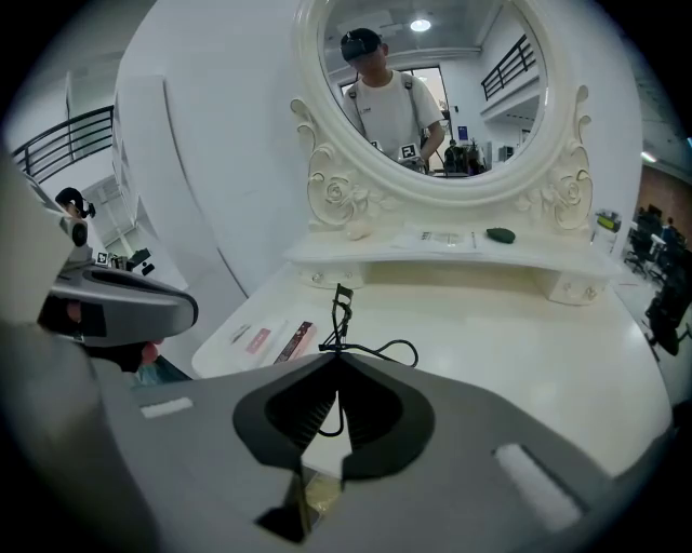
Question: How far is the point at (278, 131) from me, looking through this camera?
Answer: Its depth is about 34.0 centimetres.

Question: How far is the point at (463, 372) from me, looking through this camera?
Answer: Its depth is about 16.4 centimetres.

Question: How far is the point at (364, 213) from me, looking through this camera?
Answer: Its depth is about 35.9 centimetres.

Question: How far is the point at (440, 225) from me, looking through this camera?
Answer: Its depth is about 30.3 centimetres.

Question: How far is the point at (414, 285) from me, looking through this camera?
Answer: Its depth is about 32.0 centimetres.

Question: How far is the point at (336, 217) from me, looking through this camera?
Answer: Its depth is about 39.2 centimetres.

